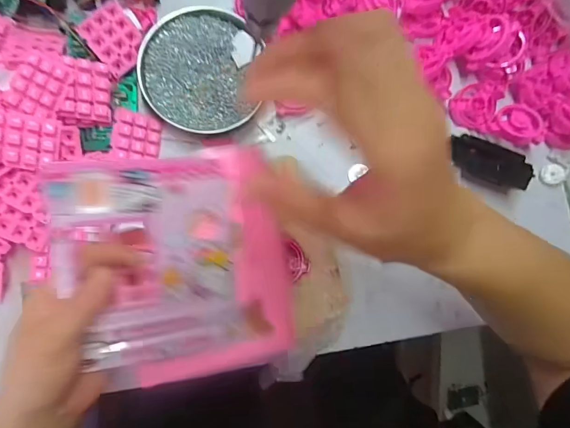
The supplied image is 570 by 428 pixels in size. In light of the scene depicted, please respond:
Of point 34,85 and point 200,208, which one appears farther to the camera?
point 34,85

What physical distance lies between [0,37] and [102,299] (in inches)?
12.34

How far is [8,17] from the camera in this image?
14.21 inches

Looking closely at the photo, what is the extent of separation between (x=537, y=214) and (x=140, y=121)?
1.489 ft

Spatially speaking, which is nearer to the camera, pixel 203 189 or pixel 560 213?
pixel 203 189

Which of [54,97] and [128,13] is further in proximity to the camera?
[128,13]

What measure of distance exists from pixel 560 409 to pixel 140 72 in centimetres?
47.3

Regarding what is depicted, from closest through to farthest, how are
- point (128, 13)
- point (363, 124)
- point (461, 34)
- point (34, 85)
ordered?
point (363, 124)
point (34, 85)
point (128, 13)
point (461, 34)

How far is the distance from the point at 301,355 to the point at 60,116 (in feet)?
1.106

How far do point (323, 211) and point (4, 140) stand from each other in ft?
1.009

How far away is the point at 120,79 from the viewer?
38.1 centimetres

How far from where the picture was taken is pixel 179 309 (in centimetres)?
25.7

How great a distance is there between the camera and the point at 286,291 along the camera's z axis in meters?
0.300

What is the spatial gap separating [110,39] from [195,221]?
24.9 centimetres

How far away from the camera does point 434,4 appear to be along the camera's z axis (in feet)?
1.385

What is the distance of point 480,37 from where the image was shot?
419 mm

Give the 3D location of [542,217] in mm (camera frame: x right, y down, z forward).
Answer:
(293, 5, 448)

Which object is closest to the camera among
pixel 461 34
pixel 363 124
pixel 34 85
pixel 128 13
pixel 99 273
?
pixel 363 124

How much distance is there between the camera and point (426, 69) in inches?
16.12

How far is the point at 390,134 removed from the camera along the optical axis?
0.509 feet

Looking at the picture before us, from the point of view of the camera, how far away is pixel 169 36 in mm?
395

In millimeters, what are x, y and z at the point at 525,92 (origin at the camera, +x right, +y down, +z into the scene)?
(265, -134, 438)

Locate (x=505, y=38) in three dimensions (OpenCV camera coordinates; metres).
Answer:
(0.230, -0.184, 0.414)
